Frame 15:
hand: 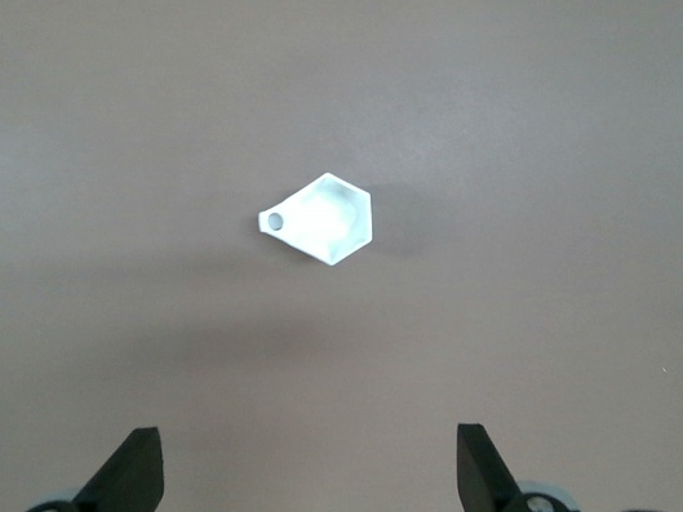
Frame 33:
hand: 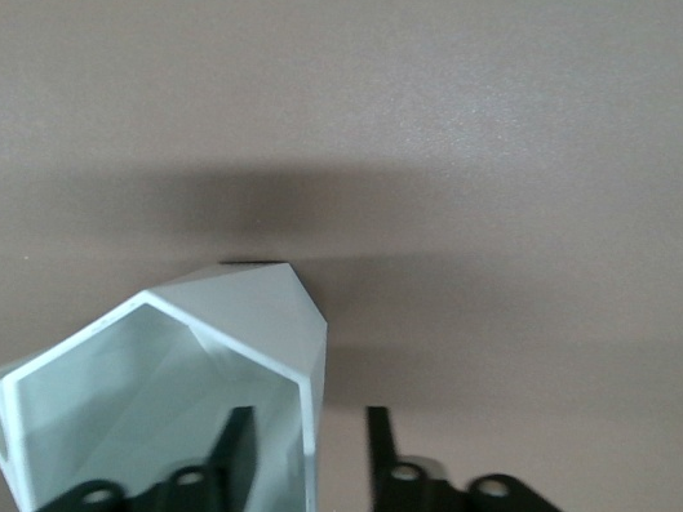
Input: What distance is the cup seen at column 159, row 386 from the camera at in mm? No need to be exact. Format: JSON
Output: {"estimate_mm": 179}
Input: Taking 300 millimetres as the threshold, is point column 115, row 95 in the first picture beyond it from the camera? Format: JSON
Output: {"estimate": true}
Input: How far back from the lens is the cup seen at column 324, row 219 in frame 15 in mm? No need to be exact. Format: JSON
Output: {"estimate_mm": 506}
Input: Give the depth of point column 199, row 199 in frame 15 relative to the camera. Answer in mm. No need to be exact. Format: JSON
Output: {"estimate_mm": 569}
